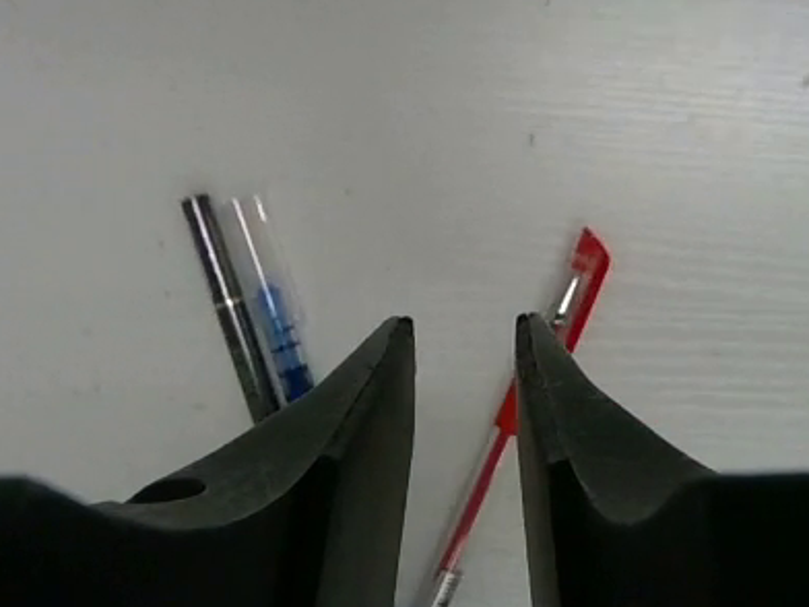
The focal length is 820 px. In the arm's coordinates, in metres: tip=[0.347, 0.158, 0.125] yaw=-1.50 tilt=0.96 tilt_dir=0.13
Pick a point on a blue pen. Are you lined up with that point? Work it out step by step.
Blue pen: at (275, 308)
Spot straight below the gripper: (504, 317)
Gap right in the image ≈ -0.072 m
Gap up in the image ≈ 0.003 m
Image right, in the arm's axes = (cos(yaw), sin(yaw)) = (cos(-1.50), sin(-1.50)) = (0.071, -0.997)
Image up, in the arm's axes = (-sin(yaw), cos(yaw)) = (0.997, 0.071)
Move = gap right × image right + gap up × image up = -0.072 × (0.071, -0.997) + 0.003 × (0.997, 0.071) = (-0.002, 0.072) m
Target = tip + move = (0.347, 0.158) + (-0.002, 0.072) = (0.345, 0.230) m
Length of the move = √((-0.002)² + 0.072²) = 0.072 m
Lined up (within 0.02 m)? 0.072 ≥ 0.02, so no
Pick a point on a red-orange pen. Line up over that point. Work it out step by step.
Red-orange pen: at (568, 314)
Spot straight below the gripper: (504, 317)
Gap right in the image ≈ 0.019 m
Gap up in the image ≈ 0.001 m
Image right, in the arm's axes = (cos(yaw), sin(yaw)) = (cos(-1.50), sin(-1.50)) = (0.071, -0.997)
Image up, in the arm's axes = (-sin(yaw), cos(yaw)) = (0.997, 0.071)
Move = gap right × image right + gap up × image up = 0.019 × (0.071, -0.997) + 0.001 × (0.997, 0.071) = (0.002, -0.019) m
Target = tip + move = (0.347, 0.158) + (0.002, -0.019) = (0.349, 0.139) m
Length of the move = √(0.002² + (-0.019)²) = 0.019 m
Lined up to begin with (within 0.02 m)? 0.019 < 0.02, so yes
